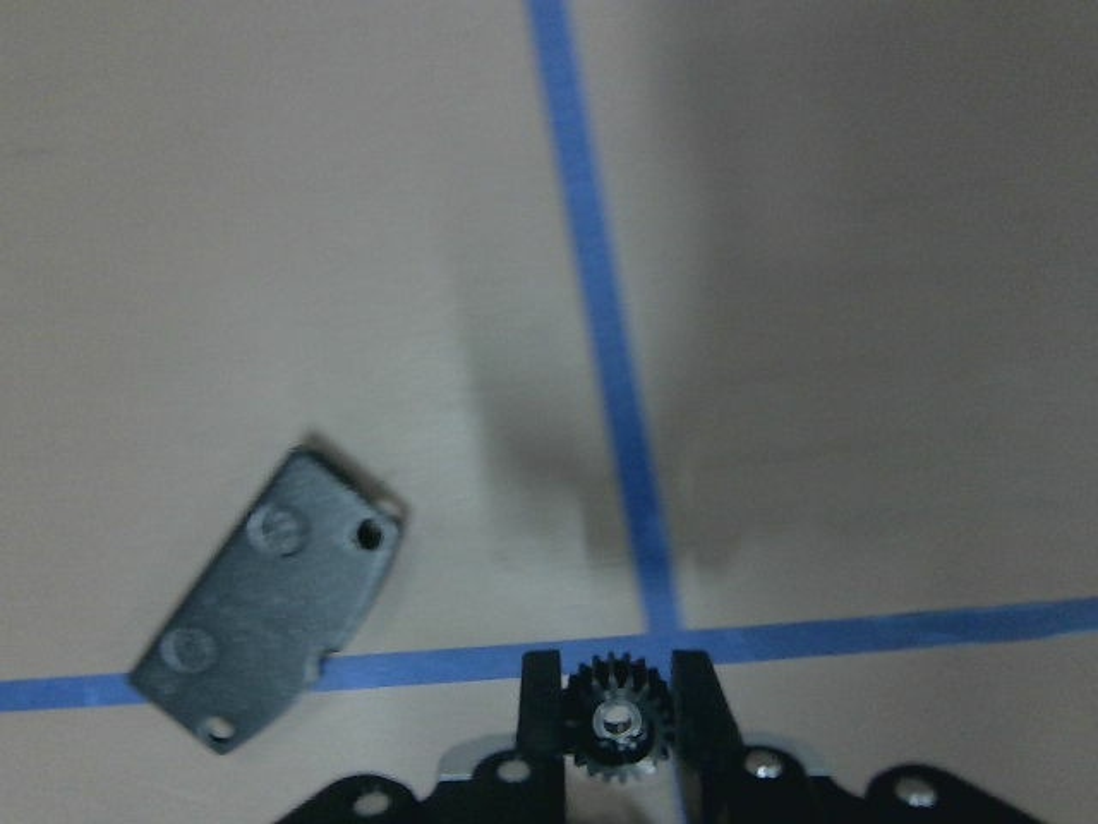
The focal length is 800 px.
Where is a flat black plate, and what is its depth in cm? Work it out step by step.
Position in the image: (266, 594)
Edges: (187, 728), (371, 475)
Apparent span = √((371 - 187)² + (728 - 475)²) = 313 px
Actual span ≈ 9.1 cm
Distance = focal length · actual span / apparent span = 800 · 9.1 / 313 = 23.3 cm
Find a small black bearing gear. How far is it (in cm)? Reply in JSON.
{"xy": [604, 723], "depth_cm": 15.1}
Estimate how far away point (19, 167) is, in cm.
21.4
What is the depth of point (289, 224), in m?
0.21
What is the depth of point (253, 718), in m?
0.23
